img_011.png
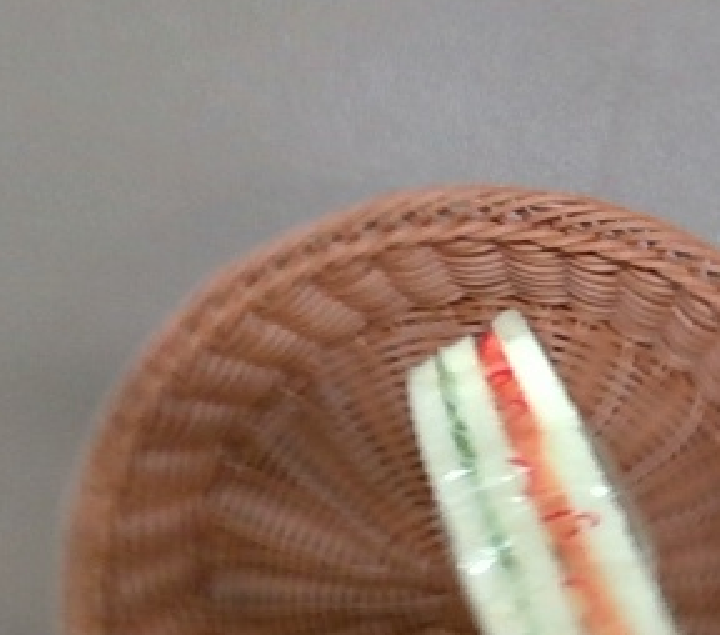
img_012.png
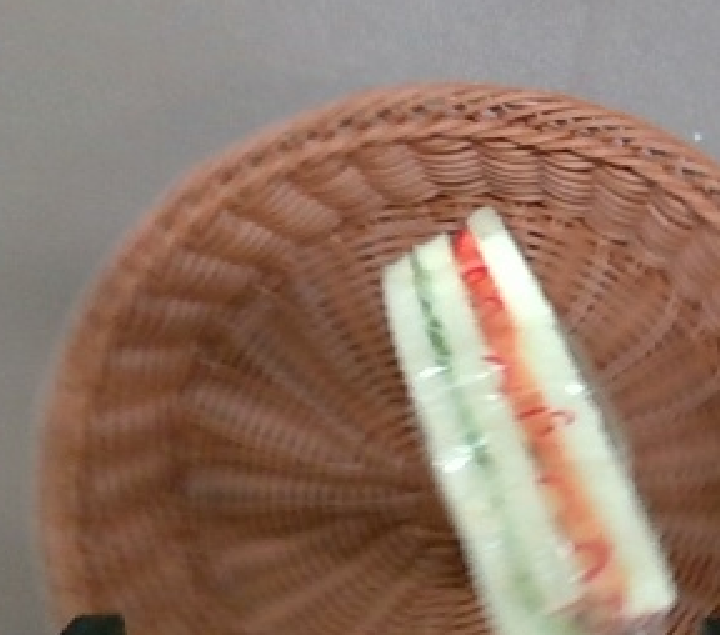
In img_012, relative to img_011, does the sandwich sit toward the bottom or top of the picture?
top
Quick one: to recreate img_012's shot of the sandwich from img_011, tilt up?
no
